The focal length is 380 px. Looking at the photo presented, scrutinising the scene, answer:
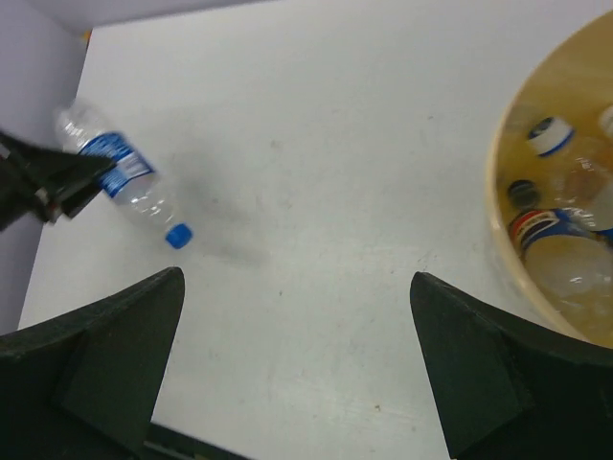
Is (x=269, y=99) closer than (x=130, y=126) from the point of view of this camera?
Yes

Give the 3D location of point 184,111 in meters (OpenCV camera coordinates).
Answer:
(-0.211, -0.205, 0.659)

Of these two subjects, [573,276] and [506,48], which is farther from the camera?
[506,48]

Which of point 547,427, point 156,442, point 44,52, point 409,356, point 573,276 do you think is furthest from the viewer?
point 44,52

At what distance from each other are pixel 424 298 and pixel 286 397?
419 mm

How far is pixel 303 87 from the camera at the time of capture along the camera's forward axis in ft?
1.898

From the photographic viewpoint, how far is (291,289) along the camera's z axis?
0.522 metres

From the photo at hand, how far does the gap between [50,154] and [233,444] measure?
17.10 inches

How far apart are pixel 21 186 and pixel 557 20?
0.656m

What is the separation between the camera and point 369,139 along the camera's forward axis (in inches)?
20.55

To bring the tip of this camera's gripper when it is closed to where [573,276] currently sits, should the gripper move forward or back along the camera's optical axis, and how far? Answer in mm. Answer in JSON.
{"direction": "forward", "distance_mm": 95}

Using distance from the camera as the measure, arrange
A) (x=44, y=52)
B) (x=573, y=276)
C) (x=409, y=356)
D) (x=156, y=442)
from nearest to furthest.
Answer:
(x=573, y=276)
(x=409, y=356)
(x=156, y=442)
(x=44, y=52)

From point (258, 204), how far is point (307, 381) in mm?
259

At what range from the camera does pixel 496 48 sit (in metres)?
0.482

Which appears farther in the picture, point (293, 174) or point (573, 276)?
point (293, 174)

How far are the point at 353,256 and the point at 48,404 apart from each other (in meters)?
0.443

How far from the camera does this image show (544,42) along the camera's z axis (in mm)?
462

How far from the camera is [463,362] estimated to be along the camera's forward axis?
3.93 inches

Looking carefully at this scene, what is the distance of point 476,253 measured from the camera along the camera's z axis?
444 mm

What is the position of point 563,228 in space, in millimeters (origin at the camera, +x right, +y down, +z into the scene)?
(208, 0, 299)

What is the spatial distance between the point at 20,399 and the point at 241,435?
0.511 metres

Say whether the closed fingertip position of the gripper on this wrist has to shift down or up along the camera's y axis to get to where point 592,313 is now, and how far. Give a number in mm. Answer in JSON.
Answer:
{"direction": "down", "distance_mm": 36}

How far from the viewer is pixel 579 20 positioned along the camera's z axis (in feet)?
1.483

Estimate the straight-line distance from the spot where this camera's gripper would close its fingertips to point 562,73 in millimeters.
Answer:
243

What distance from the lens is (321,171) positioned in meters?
0.539

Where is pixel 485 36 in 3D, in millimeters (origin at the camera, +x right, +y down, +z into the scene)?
(237, -252, 490)

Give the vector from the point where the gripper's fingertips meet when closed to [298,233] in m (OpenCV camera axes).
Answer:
(-0.006, -0.012, 0.385)
